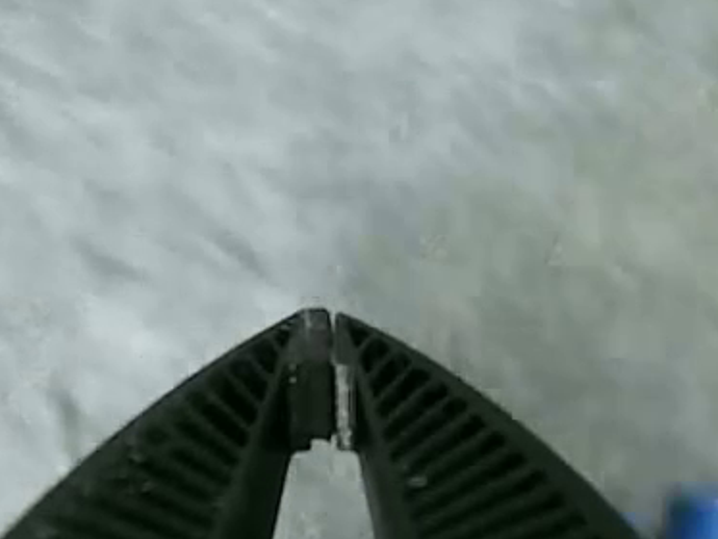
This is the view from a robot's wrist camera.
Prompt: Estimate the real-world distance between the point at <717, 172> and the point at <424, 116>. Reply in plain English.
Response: Estimated: 1.9 in.

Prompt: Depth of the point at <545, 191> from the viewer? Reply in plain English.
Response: Somewhere near 5.3 in.

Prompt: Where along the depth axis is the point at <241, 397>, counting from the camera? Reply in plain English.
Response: Depth: 4.3 in.

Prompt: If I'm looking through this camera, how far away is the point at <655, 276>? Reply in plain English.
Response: 5.6 in, roughly.

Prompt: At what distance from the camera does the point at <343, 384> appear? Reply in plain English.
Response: It's roughly 4.6 in from the lens.

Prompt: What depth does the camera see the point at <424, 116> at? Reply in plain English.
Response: Somewhere near 5.1 in.

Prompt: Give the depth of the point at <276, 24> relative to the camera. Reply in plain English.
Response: 4.8 in.

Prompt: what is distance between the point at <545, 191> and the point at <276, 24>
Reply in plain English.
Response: Close to 1.9 in.

